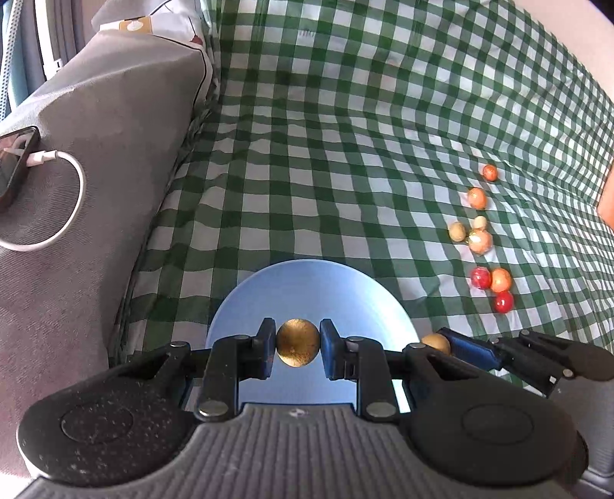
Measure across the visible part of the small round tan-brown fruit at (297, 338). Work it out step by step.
True span ~ 2.4 cm
Opposite edges: (297, 318), (297, 366)
Span in the image = 366 - 318 = 48 px
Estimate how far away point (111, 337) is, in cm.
19.0
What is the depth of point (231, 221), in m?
0.317
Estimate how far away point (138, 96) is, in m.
0.217
